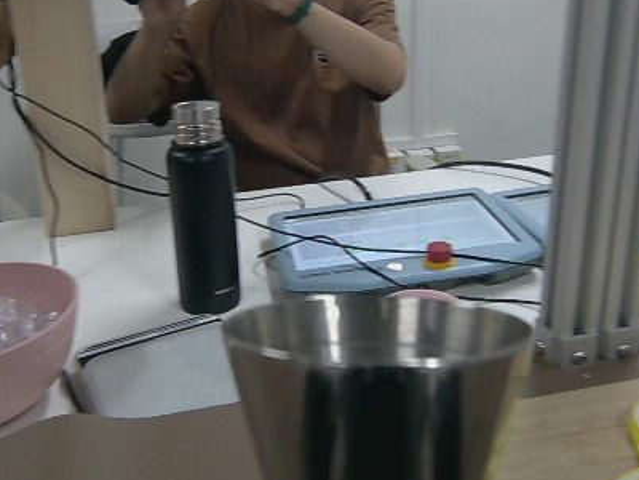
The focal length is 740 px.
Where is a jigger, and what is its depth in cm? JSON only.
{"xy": [377, 399], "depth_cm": 16.0}
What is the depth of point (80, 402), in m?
0.627
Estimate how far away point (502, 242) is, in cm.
86.4
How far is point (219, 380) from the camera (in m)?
0.630
